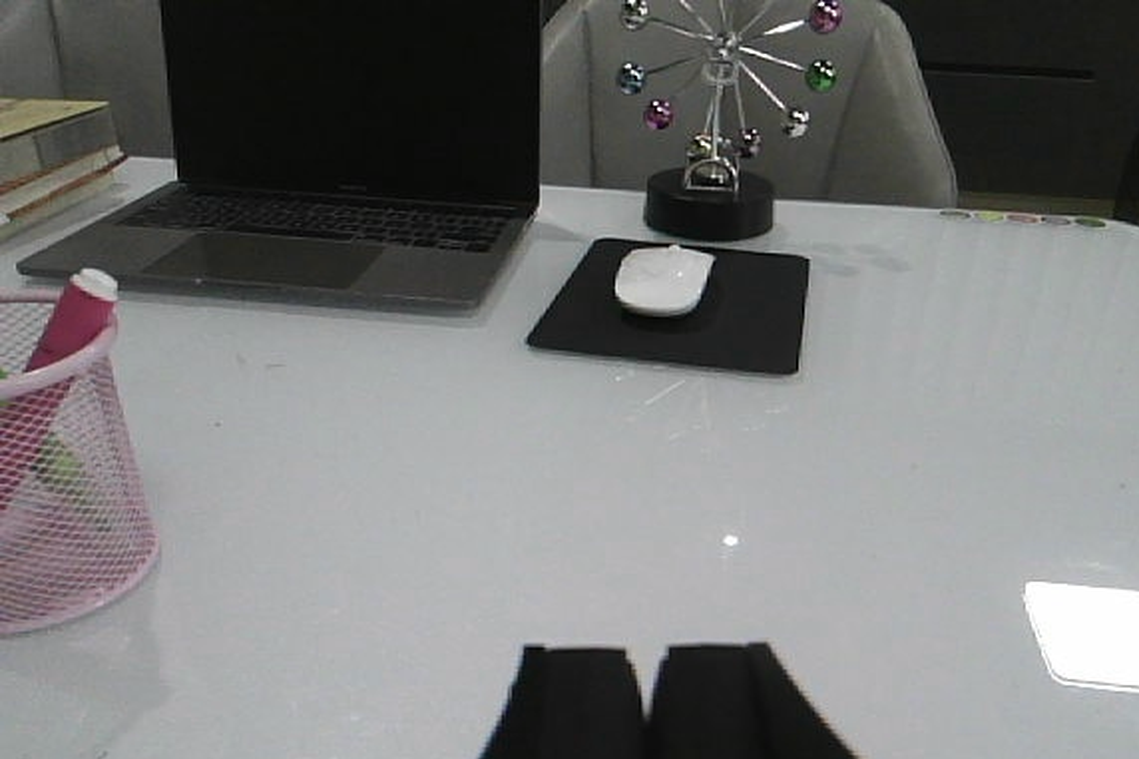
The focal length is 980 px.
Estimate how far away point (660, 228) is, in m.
0.787
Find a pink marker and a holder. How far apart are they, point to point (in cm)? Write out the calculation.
Pink marker: at (74, 321), depth ≈ 34.5 cm
Holder: at (70, 481), depth ≈ 35.4 cm
Offset across the image ≈ 5.6 cm
Depth offset = 35.4 - 34.5 = 0.9 cm
Total distance = √(offset across the image² + depth offset²) = √(5.6² + 0.9²) = 5.7 cm
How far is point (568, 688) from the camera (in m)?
0.105
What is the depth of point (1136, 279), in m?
0.731
